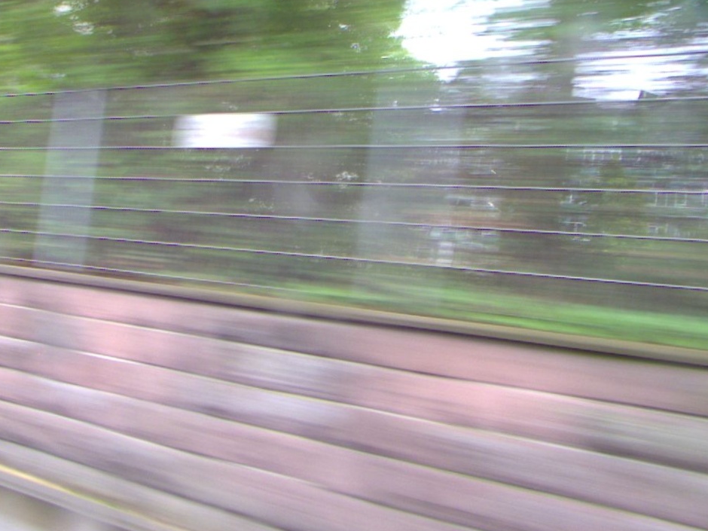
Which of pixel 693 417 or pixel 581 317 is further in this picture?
pixel 581 317

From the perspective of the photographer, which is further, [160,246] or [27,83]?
[27,83]

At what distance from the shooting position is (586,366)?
3531mm

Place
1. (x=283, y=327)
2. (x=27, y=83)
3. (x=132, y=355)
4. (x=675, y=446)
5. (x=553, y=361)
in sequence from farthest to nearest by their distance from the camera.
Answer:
(x=27, y=83) > (x=132, y=355) > (x=283, y=327) > (x=553, y=361) > (x=675, y=446)

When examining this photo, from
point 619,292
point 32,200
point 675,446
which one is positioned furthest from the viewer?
point 32,200

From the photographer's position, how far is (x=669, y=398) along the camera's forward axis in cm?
338

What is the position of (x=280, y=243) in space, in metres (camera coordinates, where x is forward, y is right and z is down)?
(4.35, -0.44, -0.12)

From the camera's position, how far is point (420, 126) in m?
4.01

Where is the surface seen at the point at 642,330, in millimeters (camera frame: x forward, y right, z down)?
(3505, 1250, 282)

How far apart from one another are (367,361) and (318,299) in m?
0.43

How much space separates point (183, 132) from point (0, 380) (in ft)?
7.11

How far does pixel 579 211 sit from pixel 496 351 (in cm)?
103

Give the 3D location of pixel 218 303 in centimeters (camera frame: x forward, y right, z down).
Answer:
(430, -80, 22)

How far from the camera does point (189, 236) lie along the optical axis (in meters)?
4.72

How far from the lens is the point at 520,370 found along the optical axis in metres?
3.63

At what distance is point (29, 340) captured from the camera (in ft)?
16.2

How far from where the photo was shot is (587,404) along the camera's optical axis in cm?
350

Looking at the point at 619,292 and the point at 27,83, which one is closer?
the point at 619,292

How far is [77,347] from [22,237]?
1064mm

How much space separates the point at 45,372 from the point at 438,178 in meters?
2.86

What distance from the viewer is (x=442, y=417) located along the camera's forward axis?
3.72 metres

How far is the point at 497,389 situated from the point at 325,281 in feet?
3.58

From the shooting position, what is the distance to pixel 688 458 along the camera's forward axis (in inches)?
131
